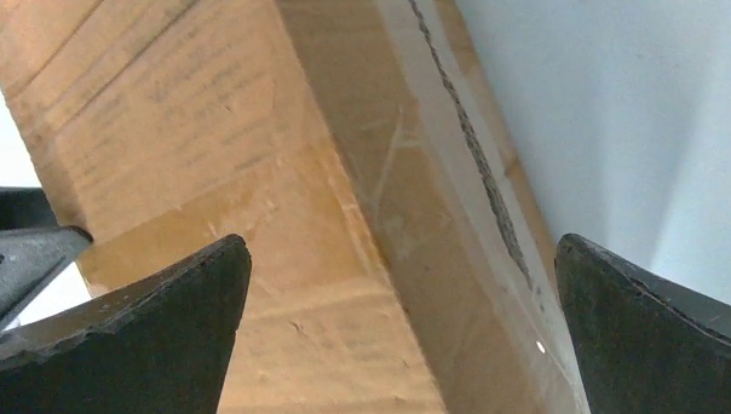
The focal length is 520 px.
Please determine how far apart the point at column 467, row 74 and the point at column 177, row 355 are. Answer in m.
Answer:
0.180 metres or so.
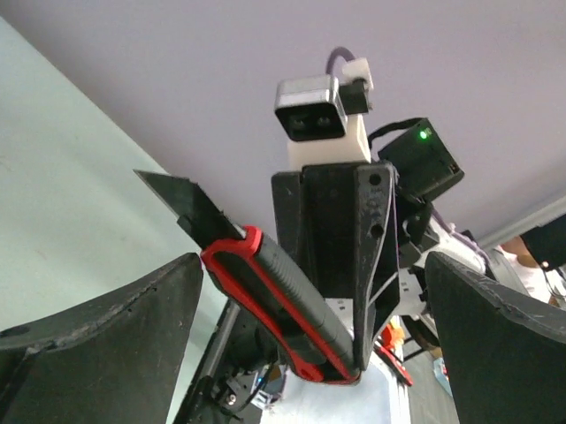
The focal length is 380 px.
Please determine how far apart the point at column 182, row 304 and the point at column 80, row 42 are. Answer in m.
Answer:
0.809 metres or so.
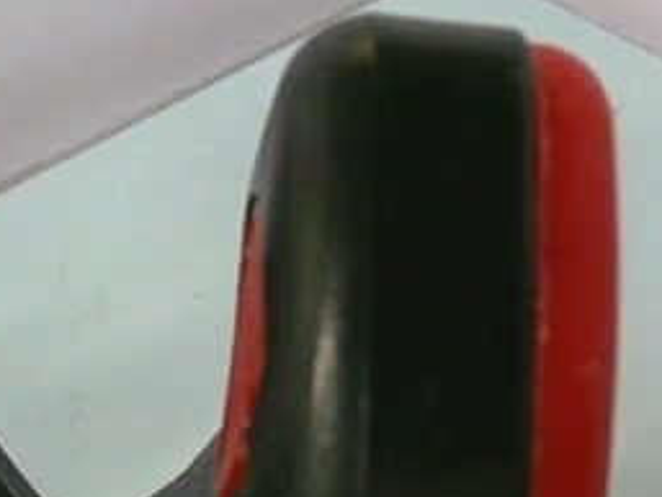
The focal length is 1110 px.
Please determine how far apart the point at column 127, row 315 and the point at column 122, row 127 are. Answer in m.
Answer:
0.184 metres or so.
